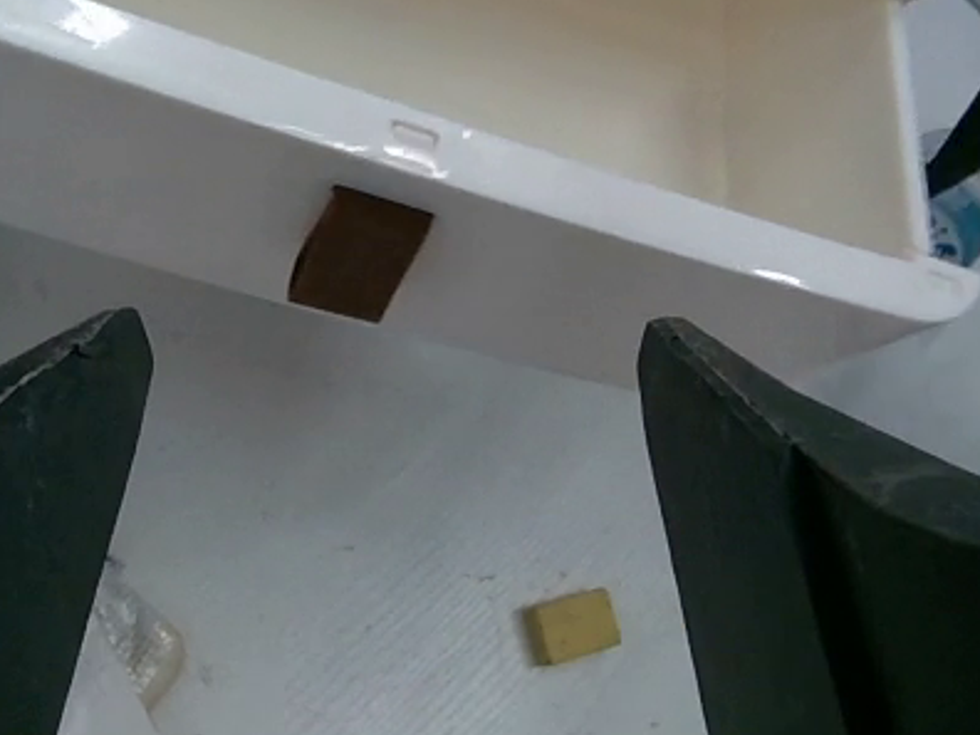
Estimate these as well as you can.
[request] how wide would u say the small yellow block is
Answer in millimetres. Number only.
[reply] 22
